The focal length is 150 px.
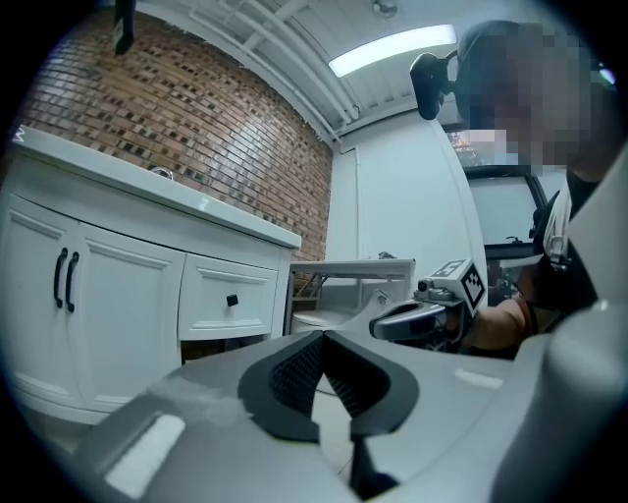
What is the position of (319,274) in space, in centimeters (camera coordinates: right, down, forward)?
(2.9, 19.0, 123.0)

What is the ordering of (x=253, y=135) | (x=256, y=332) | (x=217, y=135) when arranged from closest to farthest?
1. (x=256, y=332)
2. (x=217, y=135)
3. (x=253, y=135)

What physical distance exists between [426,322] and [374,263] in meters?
0.488

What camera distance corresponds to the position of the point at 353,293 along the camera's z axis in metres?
1.191

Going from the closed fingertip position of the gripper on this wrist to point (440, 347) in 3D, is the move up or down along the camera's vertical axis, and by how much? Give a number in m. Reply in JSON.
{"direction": "down", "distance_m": 0.088}

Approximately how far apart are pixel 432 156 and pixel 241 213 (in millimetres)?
1625

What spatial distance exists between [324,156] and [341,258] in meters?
1.210

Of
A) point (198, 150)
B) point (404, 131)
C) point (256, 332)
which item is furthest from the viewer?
point (404, 131)

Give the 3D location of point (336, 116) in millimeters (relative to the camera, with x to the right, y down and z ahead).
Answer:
(257, -1733, 1494)

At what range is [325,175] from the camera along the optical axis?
1.547 metres

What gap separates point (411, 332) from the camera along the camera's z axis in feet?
0.517

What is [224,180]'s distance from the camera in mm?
756

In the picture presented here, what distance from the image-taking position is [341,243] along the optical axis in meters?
1.395

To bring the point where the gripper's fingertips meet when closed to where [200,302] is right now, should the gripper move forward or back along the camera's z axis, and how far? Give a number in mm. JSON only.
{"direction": "forward", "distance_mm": 206}

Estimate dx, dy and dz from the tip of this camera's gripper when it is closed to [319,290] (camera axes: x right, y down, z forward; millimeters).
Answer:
(23, 287, 1179)

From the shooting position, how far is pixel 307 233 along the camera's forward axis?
1299 millimetres

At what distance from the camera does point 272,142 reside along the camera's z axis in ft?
3.319

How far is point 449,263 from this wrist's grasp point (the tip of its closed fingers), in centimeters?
25.5

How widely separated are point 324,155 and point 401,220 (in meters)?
1.159

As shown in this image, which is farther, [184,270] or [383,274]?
[383,274]

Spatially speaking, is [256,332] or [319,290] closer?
[256,332]

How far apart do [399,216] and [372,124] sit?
135.5cm

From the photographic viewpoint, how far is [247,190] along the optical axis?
0.877 m

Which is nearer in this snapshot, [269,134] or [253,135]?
[253,135]

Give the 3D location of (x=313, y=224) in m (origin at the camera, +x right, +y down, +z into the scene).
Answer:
(-0.022, -0.257, 1.365)

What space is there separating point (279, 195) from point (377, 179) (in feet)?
3.113

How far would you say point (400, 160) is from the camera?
3.914 feet
